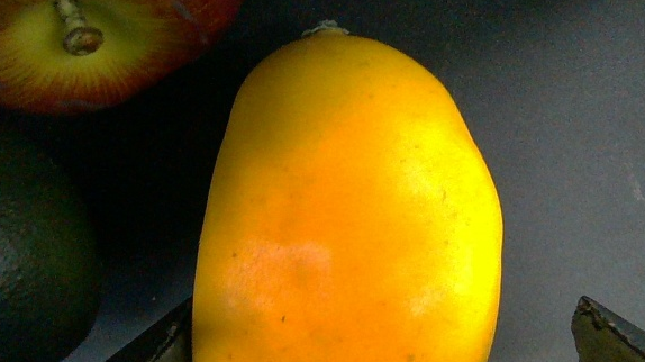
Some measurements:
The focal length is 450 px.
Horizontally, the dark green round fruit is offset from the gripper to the left.
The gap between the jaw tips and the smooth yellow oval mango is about 3 cm.
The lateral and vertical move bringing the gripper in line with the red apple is 5 cm to the left and 6 cm up.
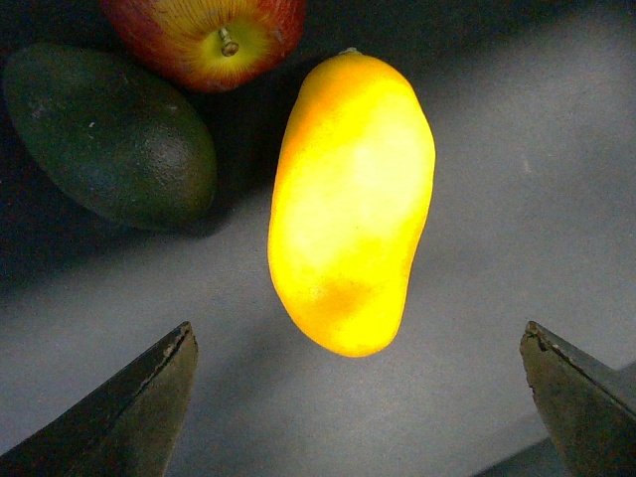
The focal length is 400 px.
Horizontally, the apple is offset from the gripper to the left.
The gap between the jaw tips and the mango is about 5 cm.
